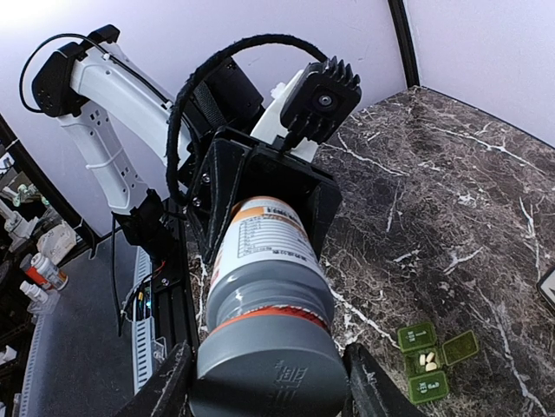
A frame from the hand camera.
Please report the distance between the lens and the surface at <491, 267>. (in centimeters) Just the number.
30.4
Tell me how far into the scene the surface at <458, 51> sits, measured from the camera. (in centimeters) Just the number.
52.5
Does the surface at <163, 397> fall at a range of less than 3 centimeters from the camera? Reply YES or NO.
NO
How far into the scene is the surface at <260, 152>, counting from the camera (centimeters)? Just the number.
19.6
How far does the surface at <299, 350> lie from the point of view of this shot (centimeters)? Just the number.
7.3
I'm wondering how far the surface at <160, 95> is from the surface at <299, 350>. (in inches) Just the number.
12.0
